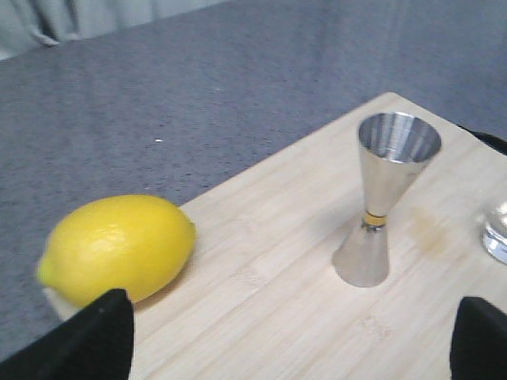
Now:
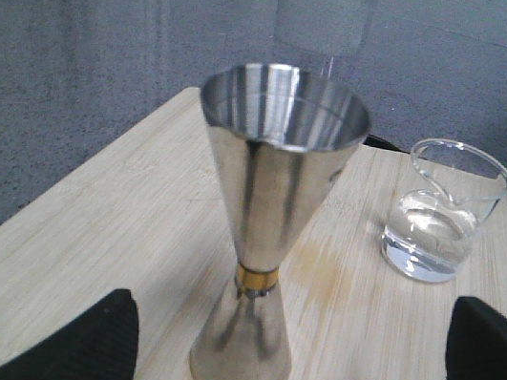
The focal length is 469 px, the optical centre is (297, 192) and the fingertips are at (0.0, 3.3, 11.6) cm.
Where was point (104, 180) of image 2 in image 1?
[316, 148]
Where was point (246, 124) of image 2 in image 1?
[380, 142]
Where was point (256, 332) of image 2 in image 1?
[367, 248]
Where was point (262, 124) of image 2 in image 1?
[388, 142]
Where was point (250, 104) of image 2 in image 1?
[381, 129]
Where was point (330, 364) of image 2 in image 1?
[412, 283]
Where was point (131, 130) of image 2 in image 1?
[340, 118]
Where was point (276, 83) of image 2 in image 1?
[397, 120]
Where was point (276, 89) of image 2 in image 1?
[396, 123]
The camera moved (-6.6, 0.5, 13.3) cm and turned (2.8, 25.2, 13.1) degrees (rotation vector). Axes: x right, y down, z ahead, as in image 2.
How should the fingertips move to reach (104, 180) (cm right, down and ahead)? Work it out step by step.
Same point in image 1: (316, 148)
Lens distortion: small, but the point shifts too little to triangulate reliably
Depth: about 26.1 cm
Right of the camera: about -10.6 cm
Down from the camera: about -0.6 cm
From the fingertips = (right, down, depth) - fingertips = (-10.6, -0.6, 26.1) - (0.0, 3.3, 11.6) = (-10.6, -3.9, 14.5) cm
Between the fingers? no
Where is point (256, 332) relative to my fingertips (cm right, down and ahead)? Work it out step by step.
Same point in image 1: (367, 248)
Lens distortion: small
Corrected for the turn = (367, 248) rotated by (-2.8, -25.2, -13.1) degrees = (172, 280)
Disparity in x = 172 - 256 = -84 px
Pixels from centre = 172 - 297 = -125 px
Depth = (focal length * move right - pixels from centre * move ahead) / disparity = (469 * (-6.6) - (-125) * 13.3) / (-84) = (-3095.4 - (-1662.5)) / (-84) = -1432.9 / (-84) = 17.1 cm
Right of the camera = (x - centre x) * depth / focal length = (256 - 297) * 17.1 / 469 = -1.5 cm
Down from the camera = (y - centre y) * depth / focal length = (332 - 192) * 17.1 / 469 = 5.1 cm
From the fingertips = (right, down, depth) - fingertips = (-1.5, 5.1, 17.1) - (0.0, 3.3, 11.6) = (-1.5, 1.8, 5.5) cm
Between the fingers? no
